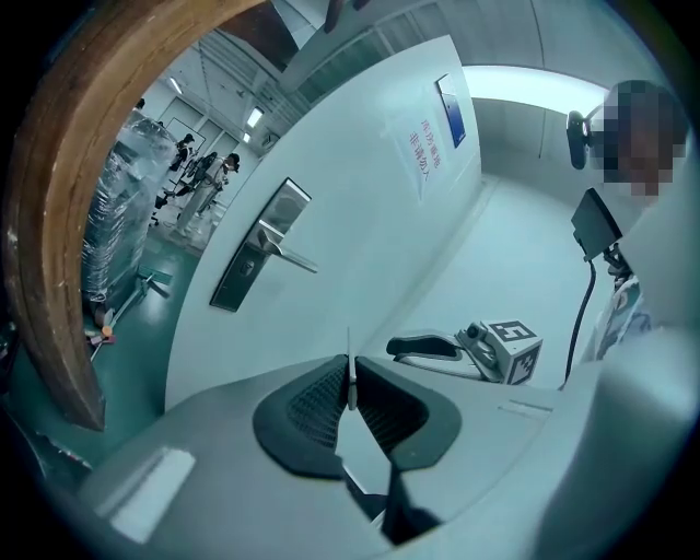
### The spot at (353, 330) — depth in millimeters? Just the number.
737

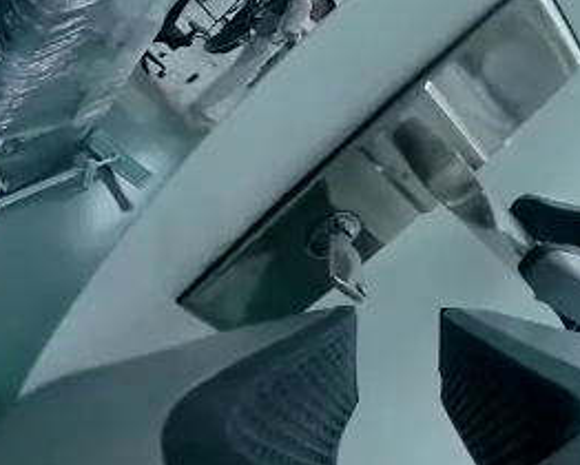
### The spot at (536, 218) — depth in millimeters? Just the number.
159

